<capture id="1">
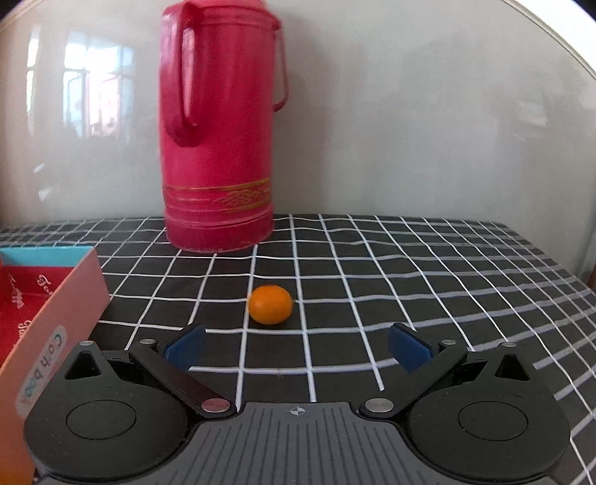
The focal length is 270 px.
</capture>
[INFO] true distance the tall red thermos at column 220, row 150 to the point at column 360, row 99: 0.251 metres
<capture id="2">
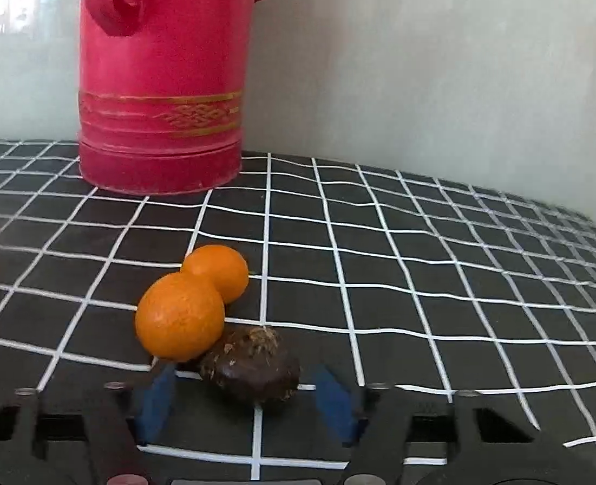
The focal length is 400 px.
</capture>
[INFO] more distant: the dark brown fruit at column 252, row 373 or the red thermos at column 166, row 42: the red thermos
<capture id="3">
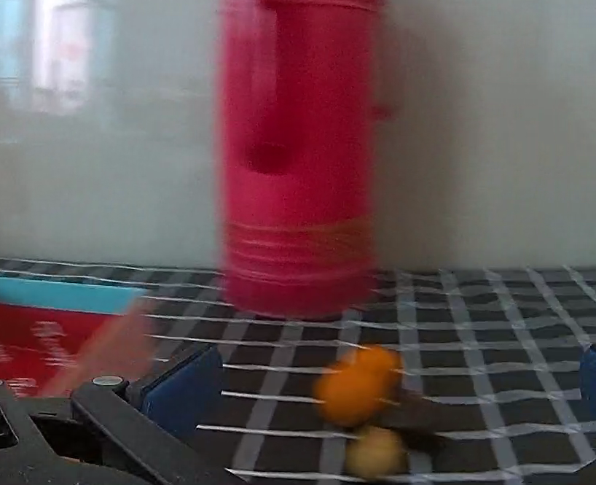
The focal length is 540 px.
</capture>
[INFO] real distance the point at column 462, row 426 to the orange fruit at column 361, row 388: 0.064 metres
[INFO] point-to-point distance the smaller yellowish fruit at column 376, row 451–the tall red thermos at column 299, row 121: 0.263 metres
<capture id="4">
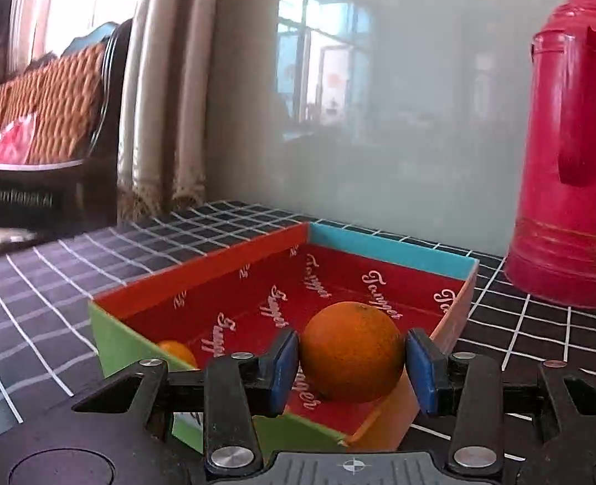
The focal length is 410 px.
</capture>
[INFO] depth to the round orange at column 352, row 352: 0.120 metres
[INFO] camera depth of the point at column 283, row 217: 0.638 metres
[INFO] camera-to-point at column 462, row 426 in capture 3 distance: 0.290 metres
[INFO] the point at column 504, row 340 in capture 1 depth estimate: 0.193 metres
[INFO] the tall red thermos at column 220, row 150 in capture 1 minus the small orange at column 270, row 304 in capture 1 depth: 0.066 metres
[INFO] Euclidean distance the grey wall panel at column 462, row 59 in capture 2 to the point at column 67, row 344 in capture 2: 0.455 metres
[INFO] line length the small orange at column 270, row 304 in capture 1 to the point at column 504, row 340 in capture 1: 0.212 metres
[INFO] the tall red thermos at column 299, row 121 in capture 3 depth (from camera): 0.420 metres
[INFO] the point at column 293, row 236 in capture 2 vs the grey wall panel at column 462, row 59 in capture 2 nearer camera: the point at column 293, row 236 in capture 2
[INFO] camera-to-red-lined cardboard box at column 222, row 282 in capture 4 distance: 0.304 metres
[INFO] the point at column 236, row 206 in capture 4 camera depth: 0.697 metres
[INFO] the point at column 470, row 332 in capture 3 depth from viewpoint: 0.412 metres
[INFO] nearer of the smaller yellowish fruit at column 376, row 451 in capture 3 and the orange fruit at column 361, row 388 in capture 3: the smaller yellowish fruit
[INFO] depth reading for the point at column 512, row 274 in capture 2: 0.287 metres
